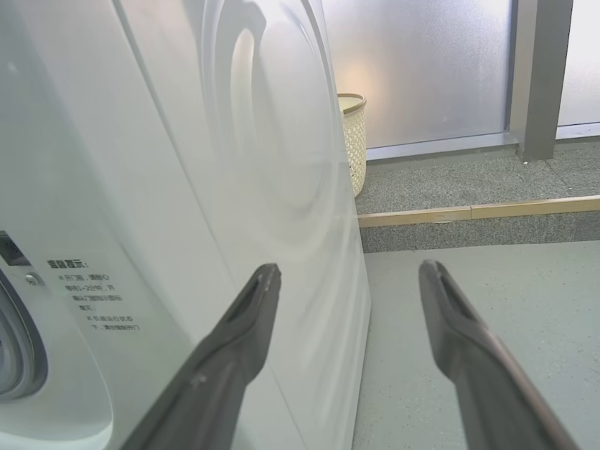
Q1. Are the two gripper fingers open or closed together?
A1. The gripper fingers are open, with a gap between them.

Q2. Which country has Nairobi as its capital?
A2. Nairobi is the capital of Kenya.

Q3. dist the machine at (129,180) to the surface at (439,154) (inches)? Format: JSON
A3. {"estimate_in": 41.2}

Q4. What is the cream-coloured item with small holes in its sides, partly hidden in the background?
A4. A basket

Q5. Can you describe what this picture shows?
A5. A gripper's two dark fingers point toward a pale floor beside a large white front-loading washing machine, with a woven-looking basket on a raised speckled ledge behind it.

